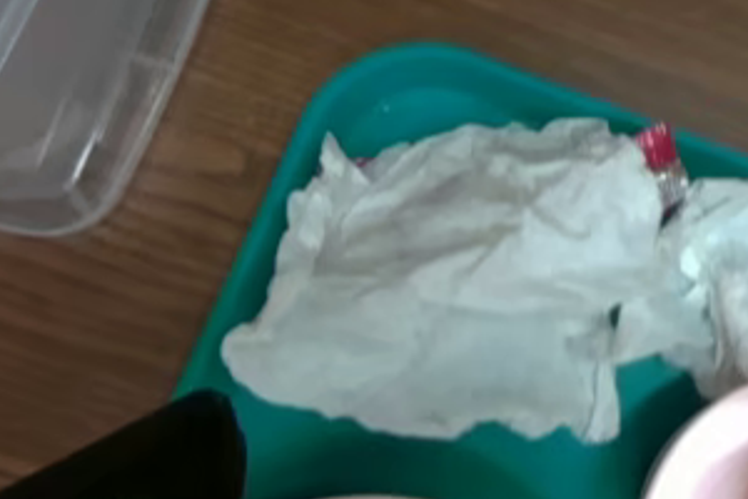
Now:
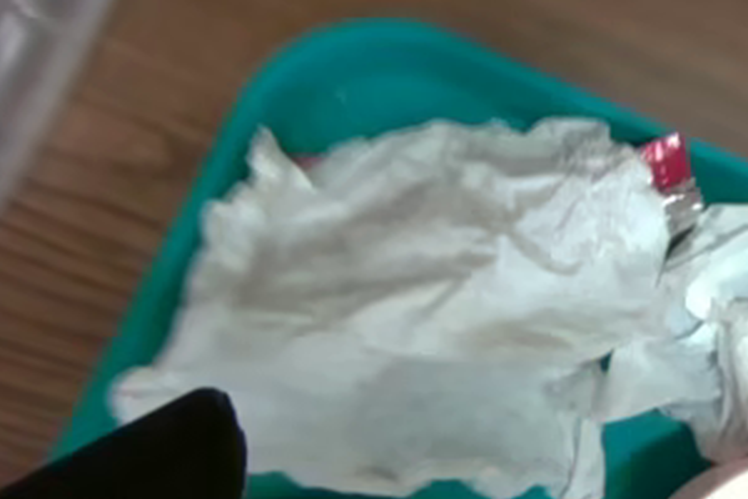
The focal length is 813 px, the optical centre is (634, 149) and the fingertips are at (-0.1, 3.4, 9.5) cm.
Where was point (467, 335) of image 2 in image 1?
[501, 289]
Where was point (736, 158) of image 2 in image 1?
[717, 146]
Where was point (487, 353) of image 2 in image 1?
[518, 303]
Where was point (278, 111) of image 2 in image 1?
[335, 122]
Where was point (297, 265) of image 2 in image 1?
[359, 242]
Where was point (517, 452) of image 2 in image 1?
[545, 395]
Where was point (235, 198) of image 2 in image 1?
[308, 187]
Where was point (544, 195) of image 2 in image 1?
[558, 177]
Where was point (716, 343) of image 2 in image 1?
[708, 300]
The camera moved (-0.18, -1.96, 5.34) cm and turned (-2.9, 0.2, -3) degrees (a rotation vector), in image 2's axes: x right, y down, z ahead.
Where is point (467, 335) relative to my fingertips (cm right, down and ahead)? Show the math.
In image 1: (501, 289)
Lens distortion: small
Corrected for the turn = (501, 289) rotated by (2.9, -0.2, 3) degrees = (493, 240)
Shift in y = 240 - 335 = -95 px
Pixels from centre = 240 - 149 = 91 px
Depth = (focal length * move down - pixels from centre * move ahead) / shift = (813 * (-1.96) - 91 * 5.34) / (-95) = (-1593.48 - 485.94) / (-95) = -2079.42 / (-95) = 21.9 cm
Right of the camera = (x - centre x) * depth / focal length = (467 - 634) * 21.9 / 813 = -4.5 cm
Down from the camera = (y - centre y) * depth / focal length = (335 - 149) * 21.9 / 813 = 5.0 cm
From the fingertips = (right, down, depth) - fingertips = (-4.5, 5.0, 21.9) - (-0.1, 3.4, 9.5) = (-4.4, 1.6, 12.4) cm
Between the fingers? no
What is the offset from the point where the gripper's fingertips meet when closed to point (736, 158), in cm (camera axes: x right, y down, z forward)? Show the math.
In image 1: (717, 146)
Lens distortion: small
Corrected for the turn = (717, 146) rotated by (2.9, -0.2, 3) degrees = (715, 109)
Shift in y = 109 - 158 = -49 px
Pixels from centre = 109 - 149 = -40 px
Depth = (focal length * move down - pixels from centre * move ahead) / shift = (813 * (-1.96) - (-40) * 5.34) / (-49) = (-1593.48 - (-213.6)) / (-49) = -1379.88 / (-49) = 28.2 cm
Right of the camera = (x - centre x) * depth / focal length = (736 - 634) * 28.2 / 813 = 3.5 cm
Down from the camera = (y - centre y) * depth / focal length = (158 - 149) * 28.2 / 813 = 0.3 cm
From the fingertips = (right, down, depth) - fingertips = (3.5, 0.3, 28.2) - (-0.1, 3.4, 9.5) = (3.6, -3.1, 18.7) cm
Between the fingers? no
